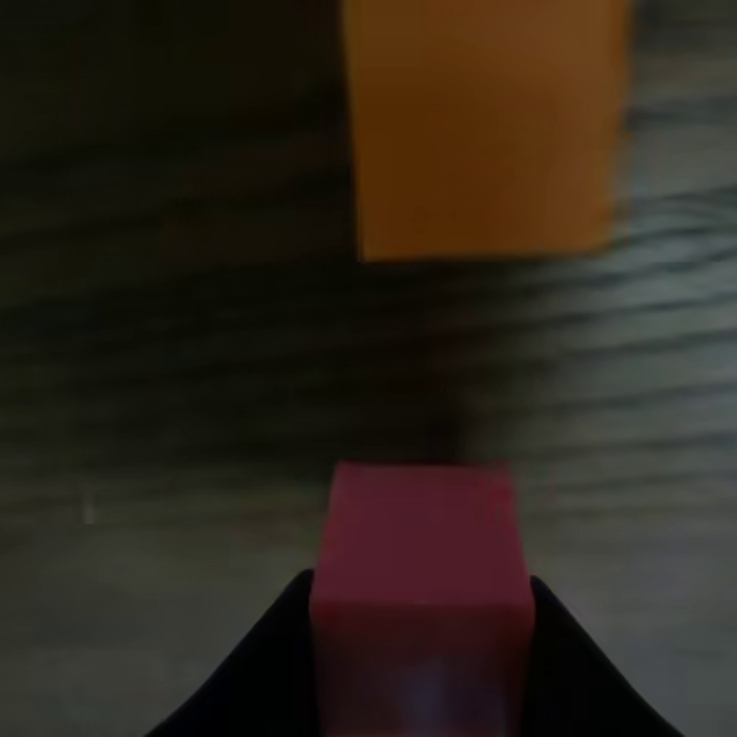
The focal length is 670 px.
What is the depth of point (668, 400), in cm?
10.8
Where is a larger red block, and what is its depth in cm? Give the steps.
Position in the image: (422, 604)
Endpoints: (312, 599), (531, 599)
Span in pixels = 531 − 312 = 219 px
Physical span ≈ 2.5 cm
Distance = focal length × physical span ÷ span in pixels = 670 × 2.5 ÷ 219 = 7.6 cm
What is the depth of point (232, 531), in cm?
12.4
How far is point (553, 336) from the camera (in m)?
0.10
